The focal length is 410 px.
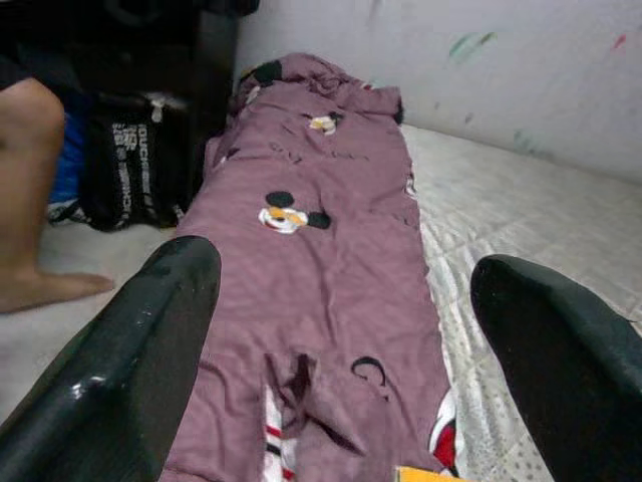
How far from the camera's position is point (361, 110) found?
1.227 metres

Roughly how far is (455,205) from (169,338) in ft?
3.130

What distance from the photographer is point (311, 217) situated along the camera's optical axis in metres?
0.741

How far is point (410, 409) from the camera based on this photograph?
0.449 m

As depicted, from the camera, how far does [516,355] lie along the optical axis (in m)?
0.084

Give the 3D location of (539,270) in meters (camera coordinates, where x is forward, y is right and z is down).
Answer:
(0.085, 0.045, 0.006)

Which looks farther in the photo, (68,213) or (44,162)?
(68,213)

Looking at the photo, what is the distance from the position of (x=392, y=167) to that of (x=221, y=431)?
0.755 m

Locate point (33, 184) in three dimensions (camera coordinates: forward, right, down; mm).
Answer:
(824, -588, -112)

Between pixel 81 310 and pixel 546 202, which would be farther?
pixel 546 202

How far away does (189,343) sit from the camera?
8.2cm

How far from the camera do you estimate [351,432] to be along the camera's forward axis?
1.018 feet

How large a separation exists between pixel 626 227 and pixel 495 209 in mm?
420

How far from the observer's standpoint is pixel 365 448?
0.303 m

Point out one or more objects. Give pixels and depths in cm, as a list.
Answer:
- blanket [321,261]: 63.8 cm

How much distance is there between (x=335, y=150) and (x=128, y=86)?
0.530m

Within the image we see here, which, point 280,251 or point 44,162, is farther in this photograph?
point 44,162

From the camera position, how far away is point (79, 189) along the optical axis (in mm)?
1185
